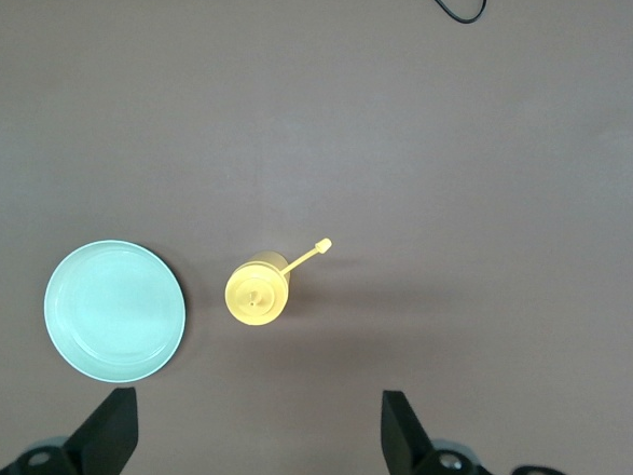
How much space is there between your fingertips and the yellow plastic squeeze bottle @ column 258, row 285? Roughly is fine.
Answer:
0.25 metres
